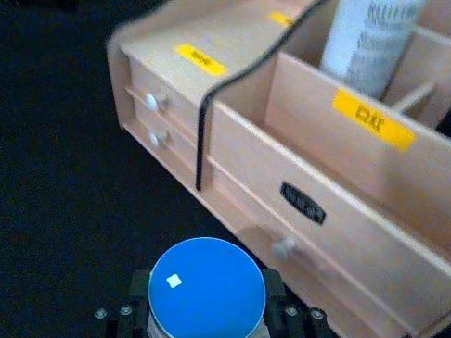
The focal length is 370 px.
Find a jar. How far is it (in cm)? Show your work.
Pixel: (206, 293)
Endpoints: (149, 301), (266, 296)
Size in pixels = sqrt((266 - 149)**2 + (301 - 296)**2) = 117 px
Physical size ~ 4.7 cm
Depth = focal length * physical size / size in pixels = 370 * 4.7 / 117 = 14.9 cm
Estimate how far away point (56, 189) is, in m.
0.295
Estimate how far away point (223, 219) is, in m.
0.268
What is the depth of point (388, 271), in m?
0.174
